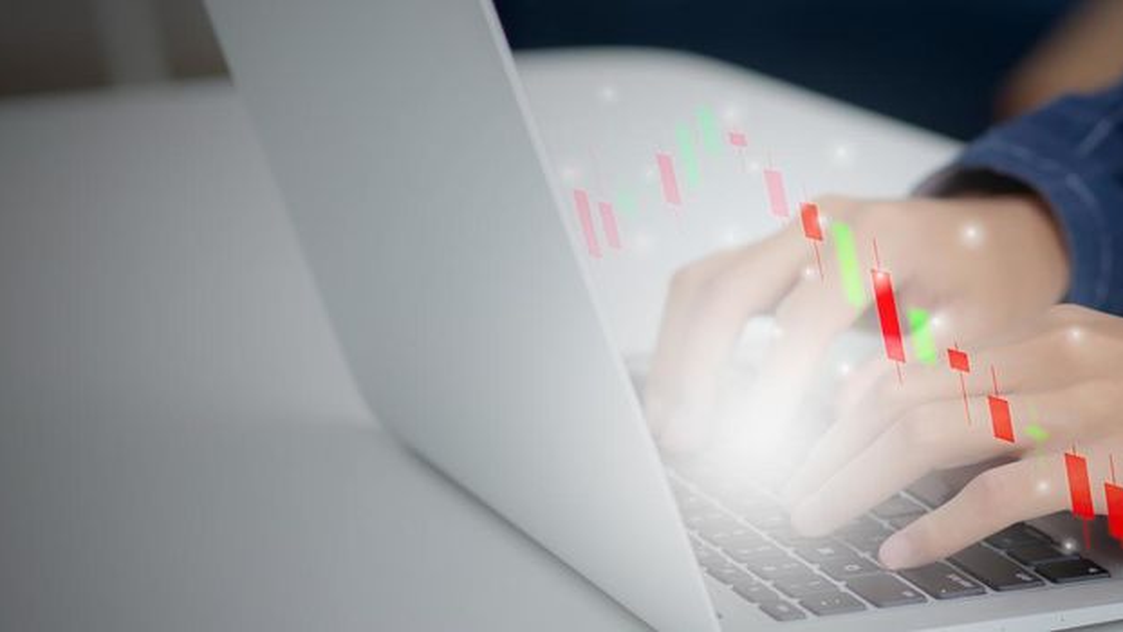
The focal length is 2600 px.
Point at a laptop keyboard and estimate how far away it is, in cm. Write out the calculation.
Location: (851, 555)
Opposite edges: (692, 537), (1107, 576)
Size in pixels = √((1107 - 692)² + (576 - 537)²) = 417 px
Actual size ≈ 13.5 cm
Distance = focal length × actual size / size in pixels = 2600 × 13.5 / 417 = 84.2 cm
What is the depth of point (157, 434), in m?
0.937
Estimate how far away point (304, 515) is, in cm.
87.5
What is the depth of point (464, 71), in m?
0.738
